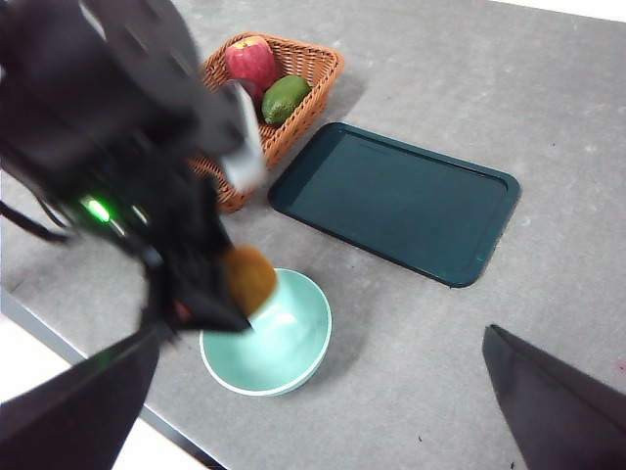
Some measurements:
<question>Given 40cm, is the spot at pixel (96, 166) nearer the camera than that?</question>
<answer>Yes</answer>
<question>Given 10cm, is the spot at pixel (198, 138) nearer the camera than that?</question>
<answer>No</answer>
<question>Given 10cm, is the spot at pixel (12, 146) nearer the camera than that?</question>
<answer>No</answer>
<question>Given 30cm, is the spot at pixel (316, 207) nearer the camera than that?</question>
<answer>No</answer>
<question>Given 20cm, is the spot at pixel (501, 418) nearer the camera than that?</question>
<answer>No</answer>
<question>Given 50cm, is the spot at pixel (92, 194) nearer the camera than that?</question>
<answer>Yes</answer>
